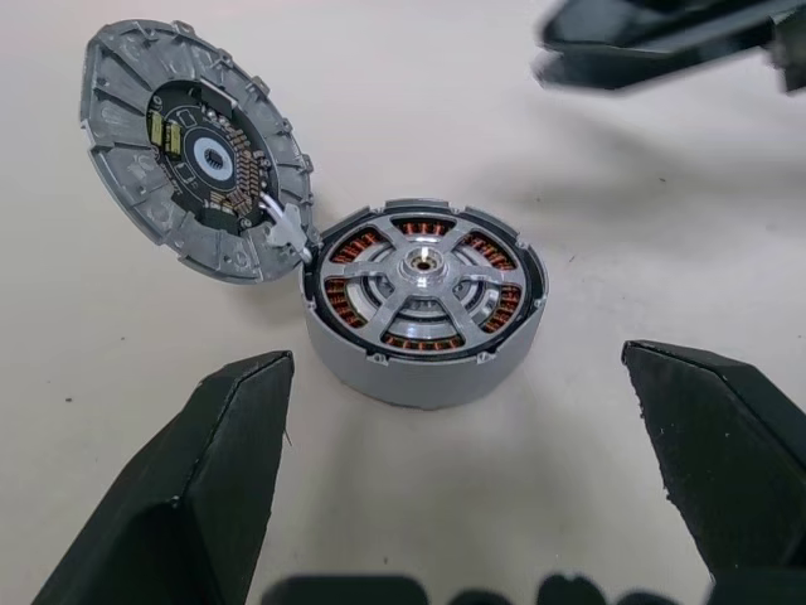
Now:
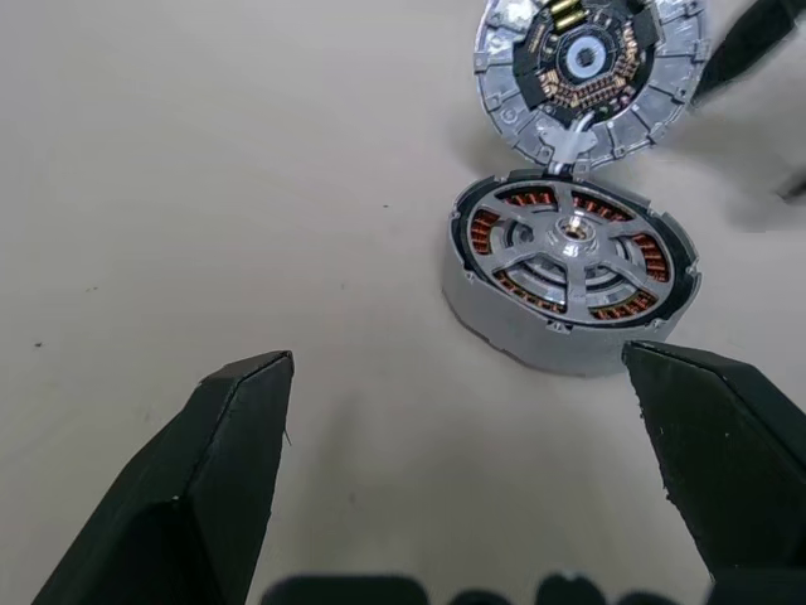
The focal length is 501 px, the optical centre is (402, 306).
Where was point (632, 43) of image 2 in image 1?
moved
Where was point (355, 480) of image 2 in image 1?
[367, 525]
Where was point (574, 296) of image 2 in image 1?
moved
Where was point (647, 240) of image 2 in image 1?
moved
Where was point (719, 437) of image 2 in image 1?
on the gripper
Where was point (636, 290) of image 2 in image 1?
moved
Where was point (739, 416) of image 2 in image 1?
on the gripper
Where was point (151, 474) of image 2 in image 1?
on the gripper
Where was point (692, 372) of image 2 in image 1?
on the gripper
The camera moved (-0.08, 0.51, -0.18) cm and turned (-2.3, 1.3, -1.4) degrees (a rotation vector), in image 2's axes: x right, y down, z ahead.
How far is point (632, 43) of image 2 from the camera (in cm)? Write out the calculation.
In image 1: it moved, so can't triangulate
Estimated depth ≈ 19.2 cm
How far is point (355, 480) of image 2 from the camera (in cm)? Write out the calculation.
In image 1: (367, 525)
Lens distortion: small
Corrected for the turn = (367, 525) rotated by (2.3, -1.3, 1.4) degrees = (351, 501)
Parallax in y = 501 - 480 = 21 px
Pixels from centre = 501 - 306 = 195 px
Depth = (focal length × move down - pixels from centre × move ahead) / parallax = (501 × 0.51 - 195 × (-0.18)) / 21 = (255.51 - (-35.1)) / 21 = 290.61 / 21 = 13.8 cm
